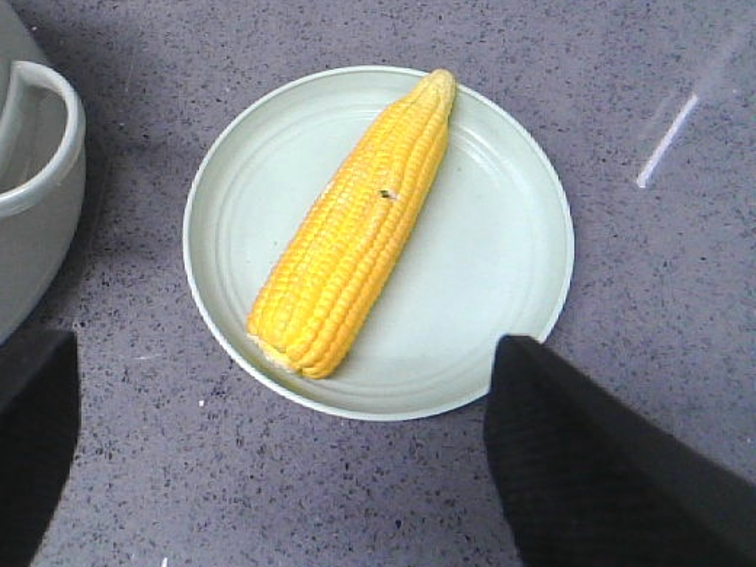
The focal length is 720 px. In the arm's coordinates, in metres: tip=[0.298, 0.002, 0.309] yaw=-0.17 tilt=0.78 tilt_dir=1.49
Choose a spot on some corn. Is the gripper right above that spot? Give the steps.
Corn: at (311, 307)
Where the gripper would land: (321, 471)
Gap right in the picture ≈ -0.002 m
Gap up in the picture ≈ 0.067 m
Picture right, in the arm's axes = (cos(yaw), sin(yaw)) = (cos(-0.17), sin(-0.17)) = (0.986, -0.169)
Picture up, in the arm's axes = (-sin(yaw), cos(yaw)) = (0.169, 0.986)
Move = gap right * picture right + gap up * picture up = -0.002 * (0.986, -0.169) + 0.067 * (0.169, 0.986) = (0.009, 0.066) m
Goal = tip + move = (0.298, 0.002) + (0.009, 0.066) = (0.307, 0.068) m
Distance to move = sqrt(0.009^2 + 0.066^2) = 0.067 m
Lined up (within 0.02 m)? 0.067 >= 0.02, so no
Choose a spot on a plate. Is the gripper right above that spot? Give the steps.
Plate: at (483, 272)
Where the gripper would land: (321, 471)
Gap right in the picture ≈ 0.083 m
Gap up in the picture ≈ 0.095 m
Picture right, in the arm's axes = (cos(yaw), sin(yaw)) = (cos(-0.17), sin(-0.17)) = (0.986, -0.169)
Picture up, in the arm's axes = (-sin(yaw), cos(yaw)) = (0.169, 0.986)
Move = gap right * picture right + gap up * picture up = 0.083 * (0.986, -0.169) + 0.095 * (0.169, 0.986) = (0.098, 0.080) m
Goal = tip + move = (0.298, 0.002) + (0.098, 0.080) = (0.396, 0.082) m
Distance to move = sqrt(0.098^2 + 0.080^2) = 0.127 m
Lined up (within 0.02 m)? 0.127 >= 0.02, so no
